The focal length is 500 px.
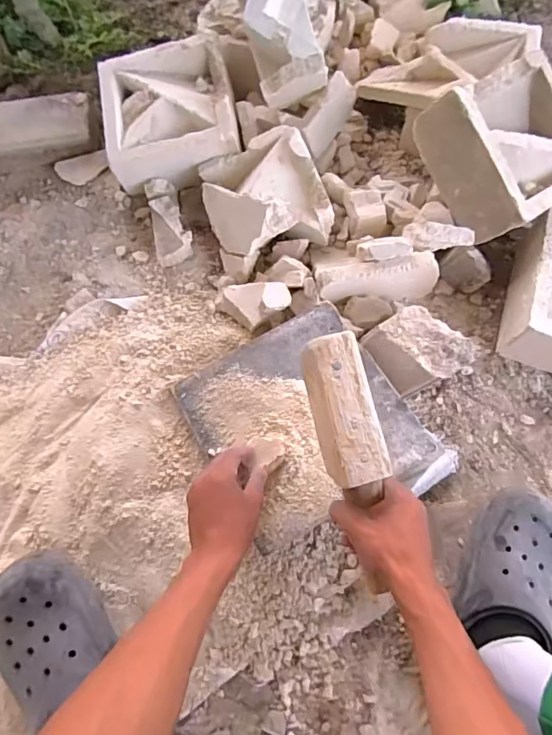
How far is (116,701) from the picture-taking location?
1.014ft

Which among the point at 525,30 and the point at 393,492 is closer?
the point at 393,492

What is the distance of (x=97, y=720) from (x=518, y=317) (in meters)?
0.633

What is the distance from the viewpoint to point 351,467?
0.453 meters

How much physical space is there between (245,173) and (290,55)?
0.557 ft

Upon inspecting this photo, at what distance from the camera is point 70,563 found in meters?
0.562

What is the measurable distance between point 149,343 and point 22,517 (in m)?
0.262

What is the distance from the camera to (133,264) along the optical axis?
0.777 metres

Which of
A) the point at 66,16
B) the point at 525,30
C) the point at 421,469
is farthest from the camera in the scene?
the point at 66,16

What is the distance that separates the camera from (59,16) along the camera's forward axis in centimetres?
89.1

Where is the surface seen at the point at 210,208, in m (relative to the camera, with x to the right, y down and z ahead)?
(-0.099, -0.240, 0.749)

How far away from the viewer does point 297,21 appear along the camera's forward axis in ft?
2.416

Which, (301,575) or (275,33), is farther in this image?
(275,33)

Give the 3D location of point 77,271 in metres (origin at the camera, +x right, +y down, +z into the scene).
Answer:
(-0.308, -0.149, 0.771)

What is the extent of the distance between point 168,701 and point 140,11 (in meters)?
1.145

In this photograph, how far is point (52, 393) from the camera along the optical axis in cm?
64.7

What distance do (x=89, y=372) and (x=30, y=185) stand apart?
413 mm

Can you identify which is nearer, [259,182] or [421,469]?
[421,469]

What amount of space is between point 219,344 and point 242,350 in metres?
0.045

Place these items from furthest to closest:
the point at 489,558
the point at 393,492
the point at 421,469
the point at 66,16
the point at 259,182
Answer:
the point at 66,16 → the point at 259,182 → the point at 421,469 → the point at 489,558 → the point at 393,492

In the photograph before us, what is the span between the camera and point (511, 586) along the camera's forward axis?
540 mm

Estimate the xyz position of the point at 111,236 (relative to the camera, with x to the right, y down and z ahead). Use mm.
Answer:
(-265, -211, 800)

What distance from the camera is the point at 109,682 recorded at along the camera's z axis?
0.318 meters
